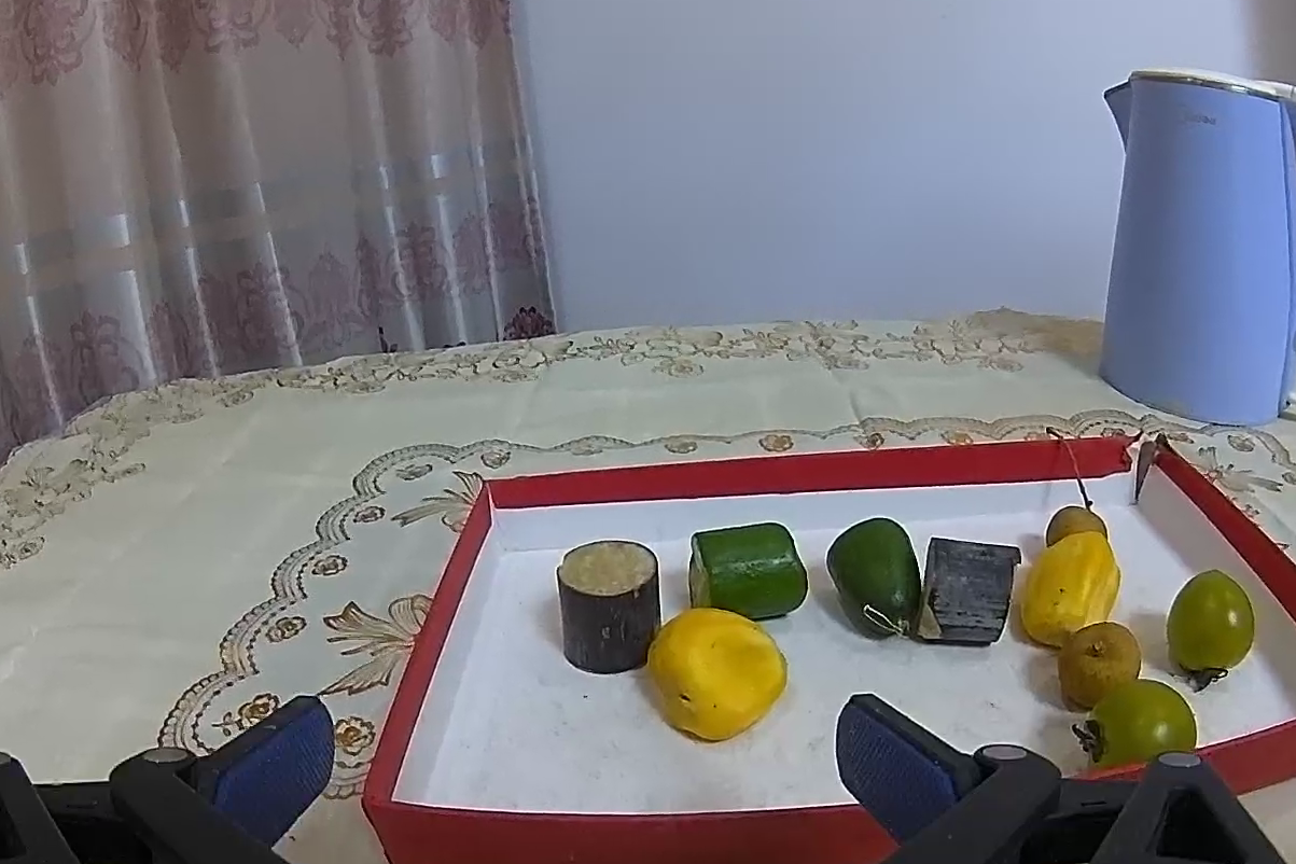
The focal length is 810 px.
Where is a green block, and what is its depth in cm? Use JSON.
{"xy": [747, 568], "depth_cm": 27.7}
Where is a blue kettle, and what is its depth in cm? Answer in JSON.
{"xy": [1224, 248], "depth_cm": 38.0}
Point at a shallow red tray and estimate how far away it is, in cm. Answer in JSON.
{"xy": [596, 846], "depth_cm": 18.5}
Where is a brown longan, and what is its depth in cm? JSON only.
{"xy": [1098, 663], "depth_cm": 21.6}
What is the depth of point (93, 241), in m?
0.771
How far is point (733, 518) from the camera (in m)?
0.348
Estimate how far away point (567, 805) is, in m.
0.226
